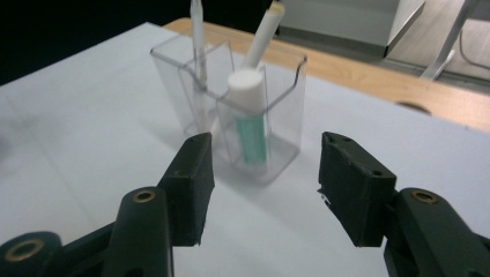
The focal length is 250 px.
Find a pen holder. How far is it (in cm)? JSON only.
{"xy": [258, 134], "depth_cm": 18.1}
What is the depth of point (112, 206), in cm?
23.2
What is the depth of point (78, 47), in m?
0.819
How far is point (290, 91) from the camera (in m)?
0.180
